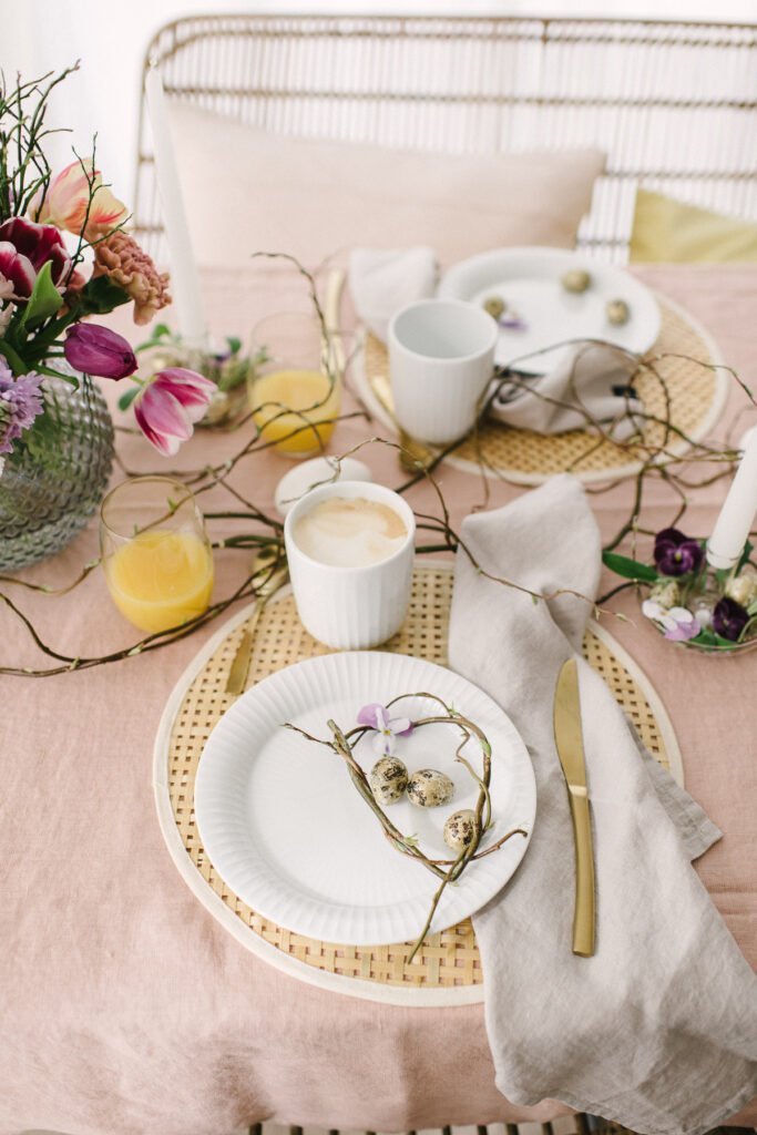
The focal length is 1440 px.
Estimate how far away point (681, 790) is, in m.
0.999
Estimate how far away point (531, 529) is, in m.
1.137
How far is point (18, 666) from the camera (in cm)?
109.0
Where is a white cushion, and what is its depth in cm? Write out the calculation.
Pixel: (368, 195)
Opposite edges: (184, 185), (589, 202)
Apparent size = √((589 − 184)² + (202 − 185)²) = 405 px
Physical size ≈ 46.0 cm
Depth = focal length × physical size / apparent size = 1440 × 46.0 / 405 = 163.6 cm
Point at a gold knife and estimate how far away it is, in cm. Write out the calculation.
Pixel: (578, 801)
Opposite edges: (564, 663), (586, 955)
Apparent size = √((586 − 564)² + (955 − 663)²) = 293 px
Physical size ≈ 20.2 cm
Depth = focal length × physical size / apparent size = 1440 × 20.2 / 293 = 99.3 cm
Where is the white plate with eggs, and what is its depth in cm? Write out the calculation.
Pixel: (325, 817)
Opposite edges: (195, 804), (532, 800)
Apparent size = √((532 − 195)² + (804 − 800)²) = 337 px
Physical size ≈ 22.8 cm
Depth = focal length × physical size / apparent size = 1440 × 22.8 / 337 = 97.4 cm
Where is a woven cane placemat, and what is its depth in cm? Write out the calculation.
Pixel: (285, 650)
Opposite edges: (181, 871), (634, 667)
Apparent size = √((634 − 181)² + (871 − 667)²) = 497 px
Physical size ≈ 35.0 cm
Depth = focal length × physical size / apparent size = 1440 × 35.0 / 497 = 101.4 cm
